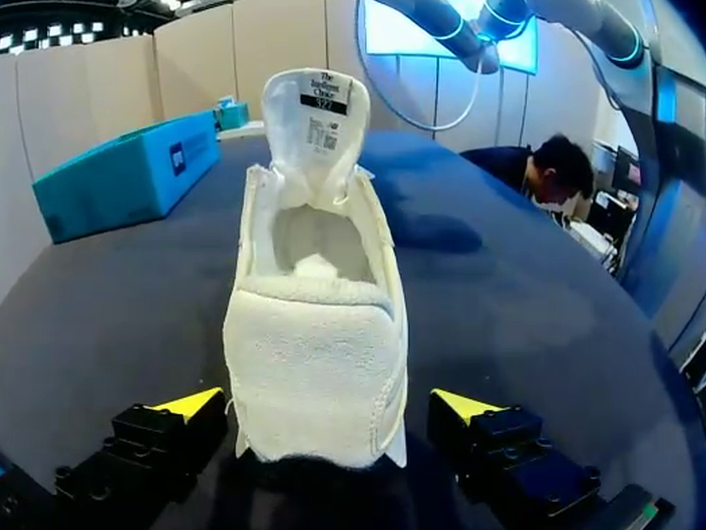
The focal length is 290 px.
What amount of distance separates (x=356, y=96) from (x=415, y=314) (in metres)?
0.16

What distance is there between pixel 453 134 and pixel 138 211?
2.21 meters

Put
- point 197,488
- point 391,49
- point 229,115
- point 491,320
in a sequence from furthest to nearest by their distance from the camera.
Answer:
point 229,115, point 391,49, point 491,320, point 197,488

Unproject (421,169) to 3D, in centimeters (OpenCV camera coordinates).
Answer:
(14.3, -20.0, 56.0)

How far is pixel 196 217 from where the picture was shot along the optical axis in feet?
1.20

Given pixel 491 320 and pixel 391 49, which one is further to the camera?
pixel 391 49

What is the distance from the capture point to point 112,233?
13.39 inches

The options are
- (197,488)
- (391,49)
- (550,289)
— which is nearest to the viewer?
(197,488)

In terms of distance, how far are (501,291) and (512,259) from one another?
0.234 ft

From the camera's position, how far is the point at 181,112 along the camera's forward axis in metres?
2.00

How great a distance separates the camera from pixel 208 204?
405mm

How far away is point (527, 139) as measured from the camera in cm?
190.3

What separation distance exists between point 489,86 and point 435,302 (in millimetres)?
2286

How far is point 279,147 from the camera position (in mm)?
174

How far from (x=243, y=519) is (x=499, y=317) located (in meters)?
0.24

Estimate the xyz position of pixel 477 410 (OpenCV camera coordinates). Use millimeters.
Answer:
(42, 46, 78)

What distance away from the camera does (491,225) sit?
36.4 cm

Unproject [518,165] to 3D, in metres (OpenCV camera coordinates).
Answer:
(0.585, -0.358, 0.841)

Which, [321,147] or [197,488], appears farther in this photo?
[321,147]

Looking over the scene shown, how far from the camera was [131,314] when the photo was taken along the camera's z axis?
20.4 centimetres

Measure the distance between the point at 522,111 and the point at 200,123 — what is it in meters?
2.34

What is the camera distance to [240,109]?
63.20 inches

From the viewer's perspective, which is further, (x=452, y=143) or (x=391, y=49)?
(x=452, y=143)
